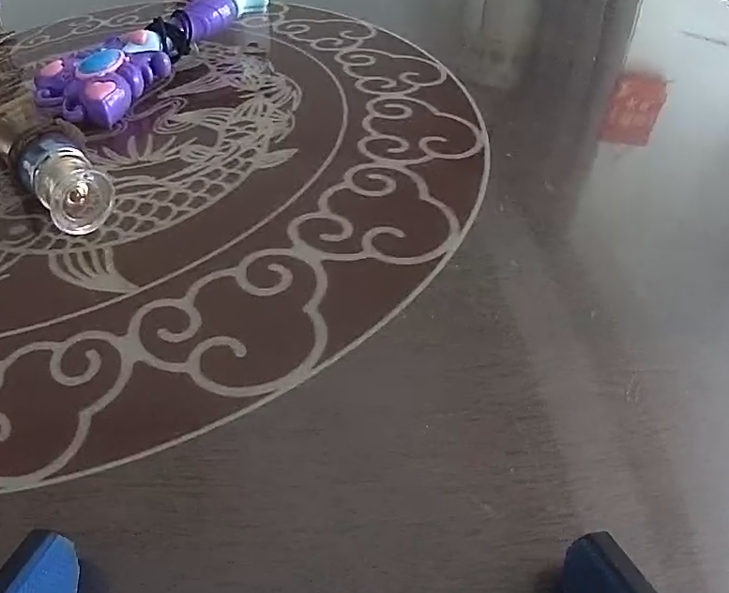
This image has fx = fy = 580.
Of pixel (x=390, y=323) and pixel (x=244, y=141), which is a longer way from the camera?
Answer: pixel (x=244, y=141)
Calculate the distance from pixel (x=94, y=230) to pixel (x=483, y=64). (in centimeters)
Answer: 20.7 cm
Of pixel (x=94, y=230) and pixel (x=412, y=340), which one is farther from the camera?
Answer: pixel (x=94, y=230)
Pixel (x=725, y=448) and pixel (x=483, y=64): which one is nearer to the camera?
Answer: pixel (x=725, y=448)
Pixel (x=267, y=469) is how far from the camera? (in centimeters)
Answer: 12.4 cm
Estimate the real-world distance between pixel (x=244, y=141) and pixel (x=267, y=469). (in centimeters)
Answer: 13.6 cm
